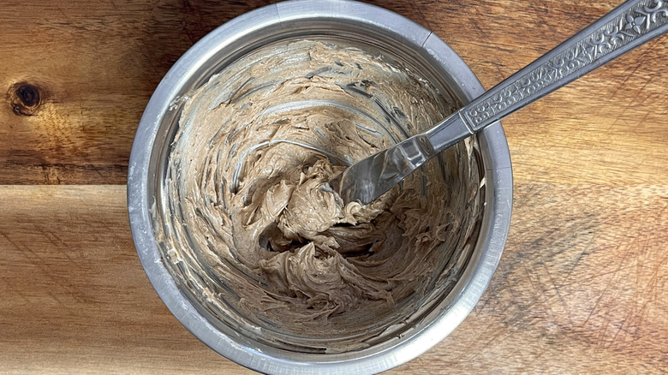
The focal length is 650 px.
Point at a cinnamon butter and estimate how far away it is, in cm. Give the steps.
Location: (289, 207)
Opposite edges: (228, 66), (392, 330)
Size in pixels = sqrt((392 - 228)^2 + (330 - 66)^2) = 311 px
True size: about 12.3 cm
Depth = focal length * true size / size in pixels = 650 * 12.3 / 311 = 25.7 cm
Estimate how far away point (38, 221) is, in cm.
27.1
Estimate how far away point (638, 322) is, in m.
0.269
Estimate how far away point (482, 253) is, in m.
0.220
